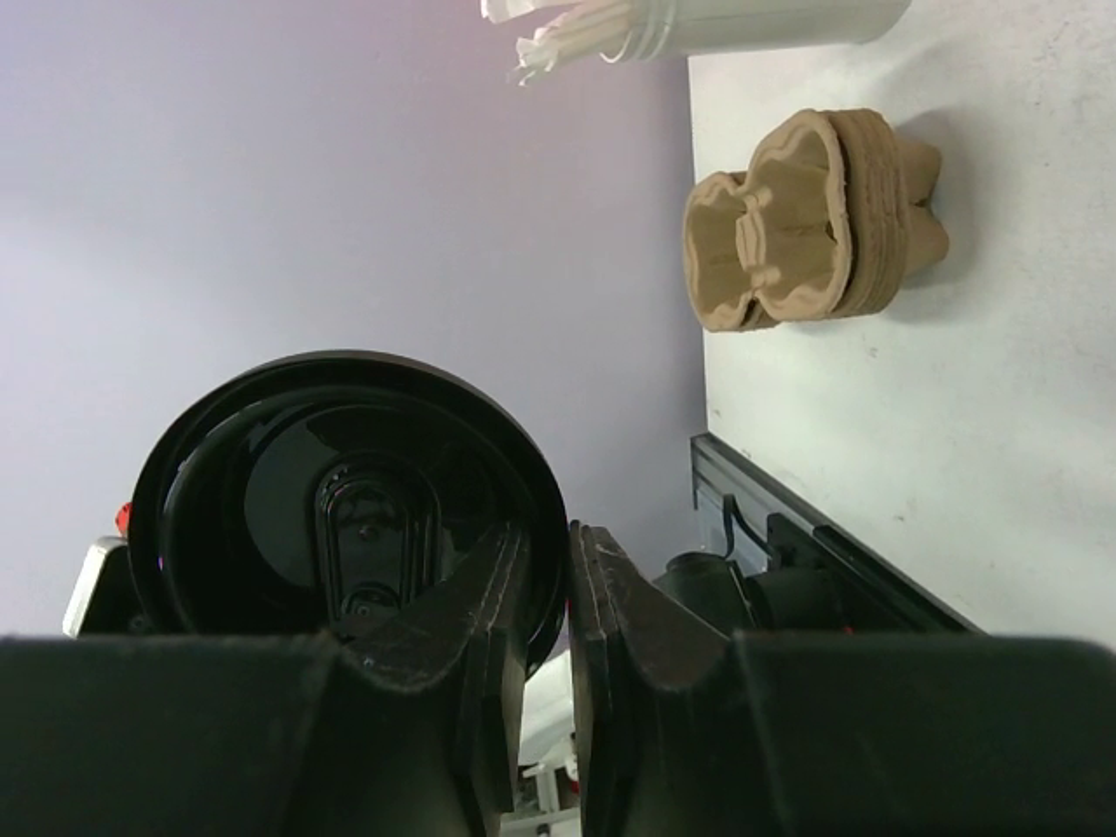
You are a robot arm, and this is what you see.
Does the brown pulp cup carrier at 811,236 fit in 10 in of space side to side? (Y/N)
Y
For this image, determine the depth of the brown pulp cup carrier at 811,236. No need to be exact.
0.40 m or so.
